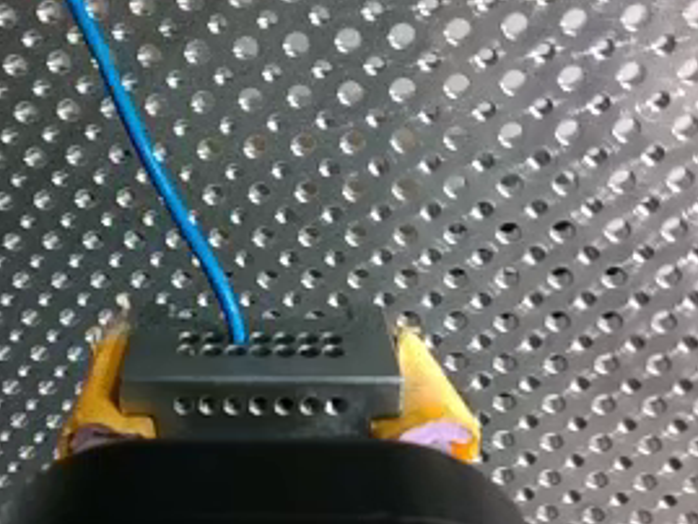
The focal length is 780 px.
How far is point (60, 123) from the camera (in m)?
0.34
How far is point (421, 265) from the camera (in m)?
0.33
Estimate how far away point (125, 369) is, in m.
0.12
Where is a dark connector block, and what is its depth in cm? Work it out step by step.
Pixel: (260, 361)
Edge pixels: (120, 370), (398, 373)
Apparent span = √((398 - 120)² + (373 - 370)²) = 278 px
True span ≈ 4.1 cm
Depth = focal length × true span / apparent span = 780 × 4.1 / 278 = 11.5 cm
